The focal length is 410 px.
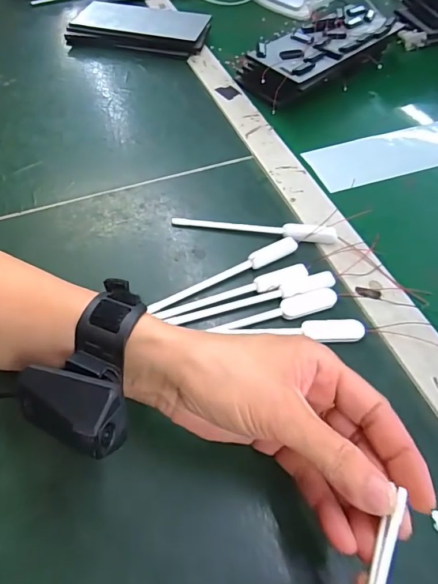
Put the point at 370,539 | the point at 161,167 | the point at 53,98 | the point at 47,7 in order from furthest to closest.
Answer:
the point at 47,7 → the point at 53,98 → the point at 161,167 → the point at 370,539

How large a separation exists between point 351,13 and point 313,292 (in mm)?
399

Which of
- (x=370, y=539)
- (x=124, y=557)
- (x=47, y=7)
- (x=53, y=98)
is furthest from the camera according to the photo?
(x=47, y=7)

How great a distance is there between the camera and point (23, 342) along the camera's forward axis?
26.4 centimetres

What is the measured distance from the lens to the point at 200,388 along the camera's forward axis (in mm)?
233

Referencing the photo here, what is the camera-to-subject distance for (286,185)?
418 millimetres

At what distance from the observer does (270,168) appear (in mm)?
429

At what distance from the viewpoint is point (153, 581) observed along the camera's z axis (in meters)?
0.27

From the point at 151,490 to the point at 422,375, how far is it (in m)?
0.20

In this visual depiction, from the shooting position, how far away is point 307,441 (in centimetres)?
23.0

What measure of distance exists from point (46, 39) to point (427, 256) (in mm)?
586

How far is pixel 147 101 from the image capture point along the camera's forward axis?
46.5 centimetres

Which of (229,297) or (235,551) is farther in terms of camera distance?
(229,297)

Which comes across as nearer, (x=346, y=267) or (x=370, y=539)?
(x=370, y=539)

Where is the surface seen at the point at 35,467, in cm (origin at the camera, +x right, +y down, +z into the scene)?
(-12.3, 10.9, 28.2)

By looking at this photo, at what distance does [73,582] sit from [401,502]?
18.0cm

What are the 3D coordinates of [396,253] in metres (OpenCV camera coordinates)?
(0.150, -0.042, 0.396)

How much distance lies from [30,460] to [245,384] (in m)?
0.16

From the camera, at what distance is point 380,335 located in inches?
13.83

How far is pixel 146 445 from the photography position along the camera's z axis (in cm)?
30.2

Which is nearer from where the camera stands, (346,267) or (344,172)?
(346,267)

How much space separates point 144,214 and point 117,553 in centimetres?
25.0

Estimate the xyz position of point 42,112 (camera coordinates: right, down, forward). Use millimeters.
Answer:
(-222, -226, 449)
